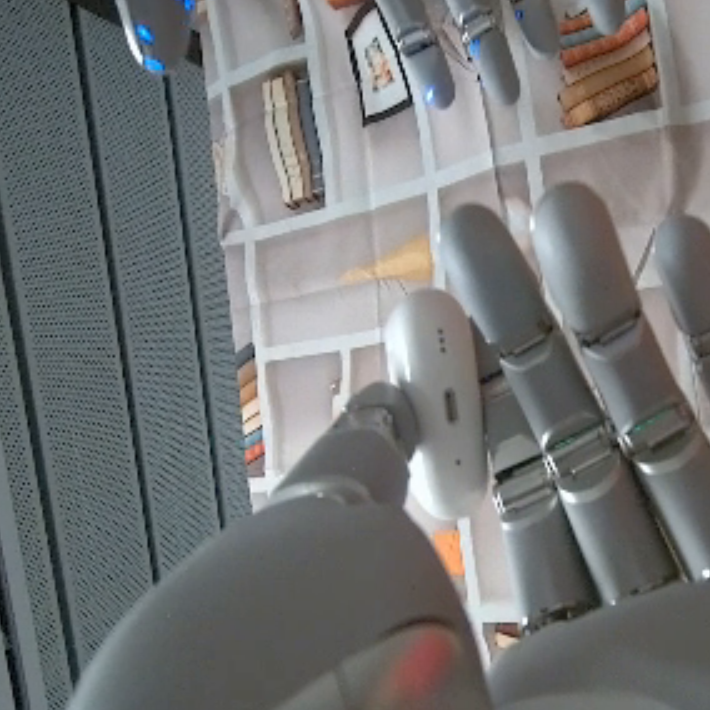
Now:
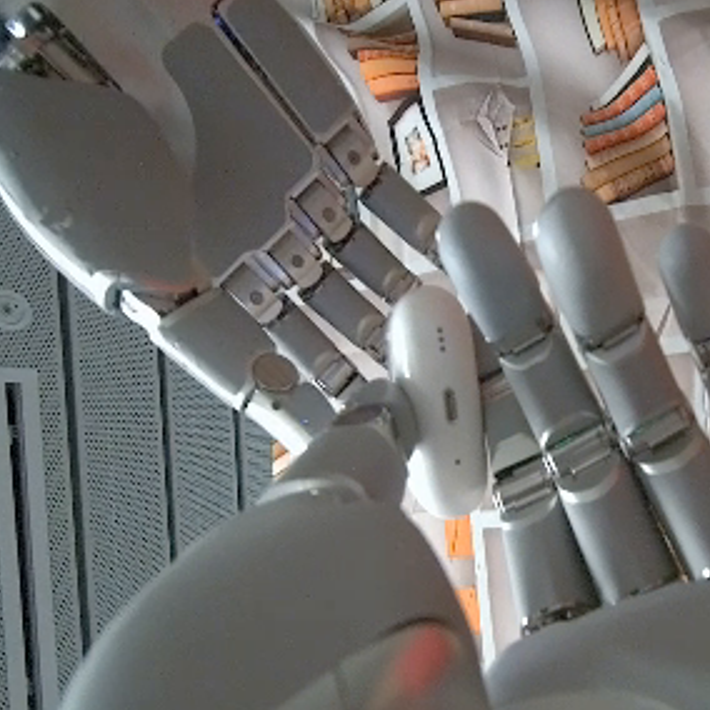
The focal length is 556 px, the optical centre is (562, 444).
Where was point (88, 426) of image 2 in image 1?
[42, 375]
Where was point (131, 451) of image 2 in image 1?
[92, 401]
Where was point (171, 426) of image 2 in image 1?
[133, 377]
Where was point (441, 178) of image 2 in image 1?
[405, 97]
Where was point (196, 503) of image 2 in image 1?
[165, 458]
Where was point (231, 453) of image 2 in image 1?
[199, 402]
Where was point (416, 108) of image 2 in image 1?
[375, 16]
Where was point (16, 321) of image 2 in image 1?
out of view
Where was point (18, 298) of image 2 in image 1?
out of view
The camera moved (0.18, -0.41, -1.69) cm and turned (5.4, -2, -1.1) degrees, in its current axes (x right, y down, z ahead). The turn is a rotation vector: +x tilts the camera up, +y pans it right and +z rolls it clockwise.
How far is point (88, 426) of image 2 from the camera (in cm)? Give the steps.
Same point in image 1: (42, 375)
Lens distortion: small
With the camera's turn undone = (42, 375) rotated by (-5.4, 2, 1.1) degrees = (82, 420)
Disparity in x = 82 - 88 = -6 px, too small to triangulate
Depth by eye: about 120.7 cm
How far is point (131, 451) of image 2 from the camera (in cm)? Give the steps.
Same point in image 1: (92, 401)
Lens distortion: small
With the camera's turn undone = (92, 401) rotated by (-5.4, 2, 1.1) degrees = (126, 445)
Disparity in y = 445 - 451 = -6 px, too small to triangulate
Depth by eye: about 128.7 cm
